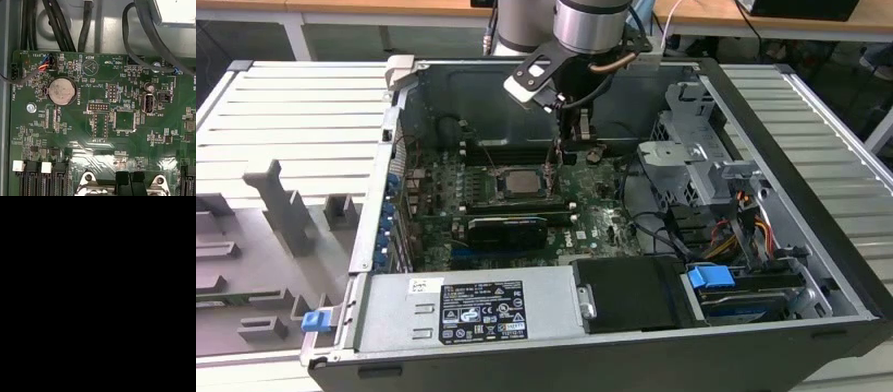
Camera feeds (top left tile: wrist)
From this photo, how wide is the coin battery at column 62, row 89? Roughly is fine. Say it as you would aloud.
two centimetres
